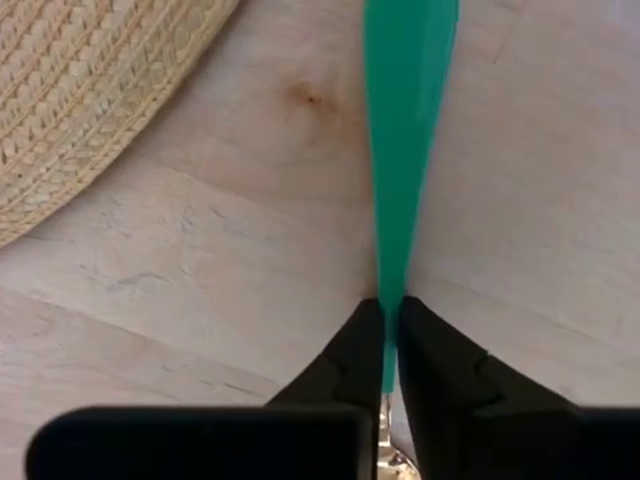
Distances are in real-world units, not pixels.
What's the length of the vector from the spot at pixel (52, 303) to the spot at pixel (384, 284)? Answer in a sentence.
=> The distance is about 7 cm.
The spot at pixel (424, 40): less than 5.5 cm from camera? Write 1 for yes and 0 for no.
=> 0
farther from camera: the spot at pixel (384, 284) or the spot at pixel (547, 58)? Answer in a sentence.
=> It's the spot at pixel (384, 284).
